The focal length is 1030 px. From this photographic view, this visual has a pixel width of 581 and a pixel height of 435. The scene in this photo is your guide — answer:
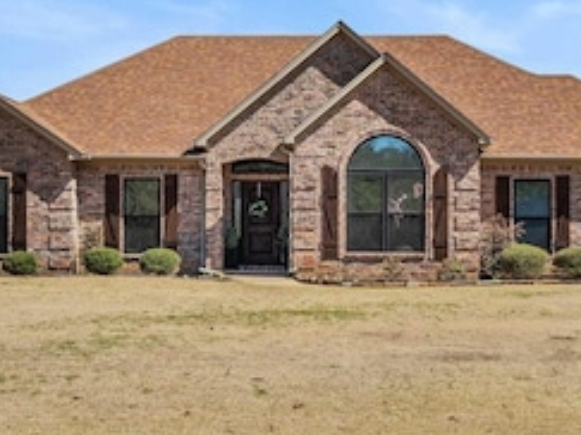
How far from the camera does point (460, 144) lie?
25.3 meters

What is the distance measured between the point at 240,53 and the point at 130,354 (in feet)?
64.3

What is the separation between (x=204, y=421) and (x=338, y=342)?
545 cm

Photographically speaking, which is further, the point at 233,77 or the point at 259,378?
the point at 233,77

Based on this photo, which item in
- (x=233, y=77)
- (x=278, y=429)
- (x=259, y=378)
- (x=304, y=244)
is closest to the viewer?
(x=278, y=429)

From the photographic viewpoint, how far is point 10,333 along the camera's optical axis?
1586cm

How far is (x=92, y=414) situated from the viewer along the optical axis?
9.92 m

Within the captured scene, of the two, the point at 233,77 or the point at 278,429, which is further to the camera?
the point at 233,77

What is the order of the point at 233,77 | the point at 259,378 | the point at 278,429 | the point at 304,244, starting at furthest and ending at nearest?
the point at 233,77 > the point at 304,244 > the point at 259,378 > the point at 278,429

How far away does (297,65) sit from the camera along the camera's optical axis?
26679mm

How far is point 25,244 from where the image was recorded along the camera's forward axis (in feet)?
88.2

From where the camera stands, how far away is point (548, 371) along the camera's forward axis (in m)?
12.4

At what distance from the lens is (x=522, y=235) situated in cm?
2670

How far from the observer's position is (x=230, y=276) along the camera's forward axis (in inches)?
1018

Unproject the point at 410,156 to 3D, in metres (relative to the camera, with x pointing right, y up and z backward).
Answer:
(2.98, 1.52, -25.38)

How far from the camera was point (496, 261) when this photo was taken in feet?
84.7

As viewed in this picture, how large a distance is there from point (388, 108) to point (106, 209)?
7972mm

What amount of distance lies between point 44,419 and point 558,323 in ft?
33.2

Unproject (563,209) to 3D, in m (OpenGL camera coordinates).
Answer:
(7.18, 0.22, -26.74)

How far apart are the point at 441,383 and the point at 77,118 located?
1945cm

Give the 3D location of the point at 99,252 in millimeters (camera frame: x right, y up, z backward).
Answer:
(-4890, -879, -26665)

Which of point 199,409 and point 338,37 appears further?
point 338,37

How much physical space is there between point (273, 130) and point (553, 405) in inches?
679
